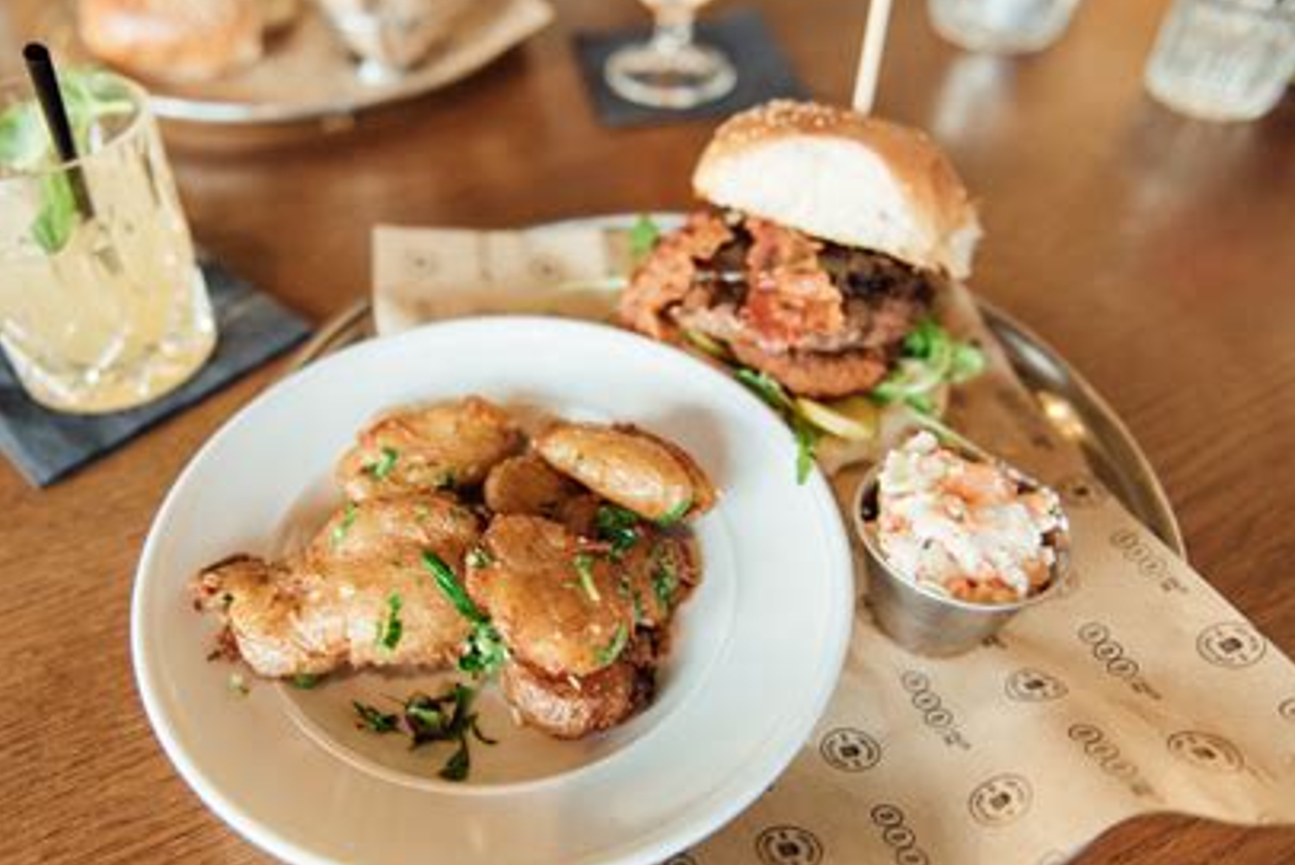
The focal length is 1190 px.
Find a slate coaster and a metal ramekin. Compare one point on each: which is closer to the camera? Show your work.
Slate coaster: at (97, 432), depth ≈ 43.0 cm
Metal ramekin: at (929, 601), depth ≈ 34.3 cm
Compare the depths: 34.3 < 43.0
Closer to the camera: metal ramekin
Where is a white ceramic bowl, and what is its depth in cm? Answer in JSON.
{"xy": [518, 780], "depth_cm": 32.3}
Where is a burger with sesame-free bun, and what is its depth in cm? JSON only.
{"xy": [818, 269], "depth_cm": 43.0}
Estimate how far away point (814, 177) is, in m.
0.427
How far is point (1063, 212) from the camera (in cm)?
53.7
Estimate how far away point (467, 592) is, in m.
0.331
